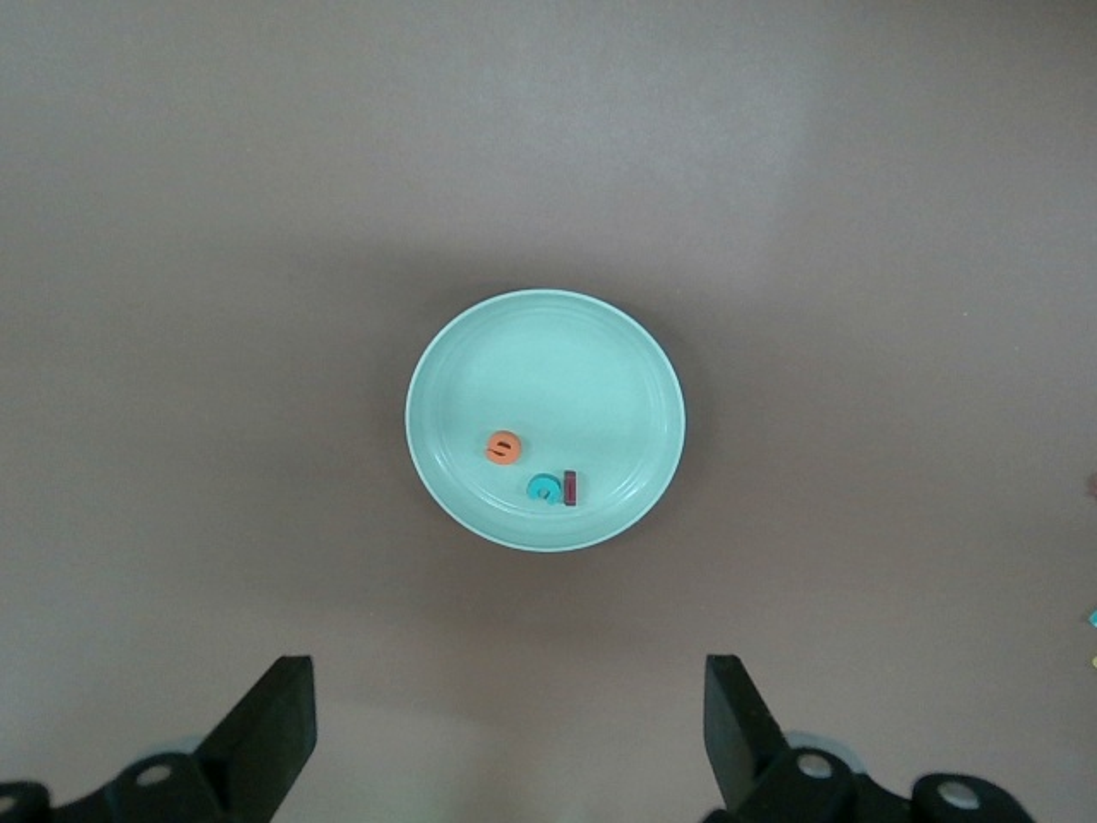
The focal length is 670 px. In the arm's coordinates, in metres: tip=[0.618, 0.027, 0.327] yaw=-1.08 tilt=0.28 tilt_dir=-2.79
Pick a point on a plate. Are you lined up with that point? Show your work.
Plate: pixel (551, 367)
Where the gripper would land: (556, 341)
Offset right in the picture ≈ -0.005 m
Offset up in the picture ≈ -0.019 m
Picture right, in the arm's axes = (cos(yaw), sin(yaw)) = (cos(-1.08), sin(-1.08)) = (0.471, -0.882)
Picture up, in the arm's axes = (-sin(yaw), cos(yaw)) = (0.882, 0.471)
Move = offset right * picture right + offset up * picture up = -0.005 * (0.471, -0.882) + (-0.019) * (0.882, 0.471) = (-0.019, -0.005) m
Goal = tip + move = (0.618, 0.027) + (-0.019, -0.005) = (0.599, 0.022) m
Length of the move = sqrt((-0.019)^2 + (-0.005)^2) = 0.01965 m
Lined up (within 0.02 m)? 0.01965 < 0.02, so yes
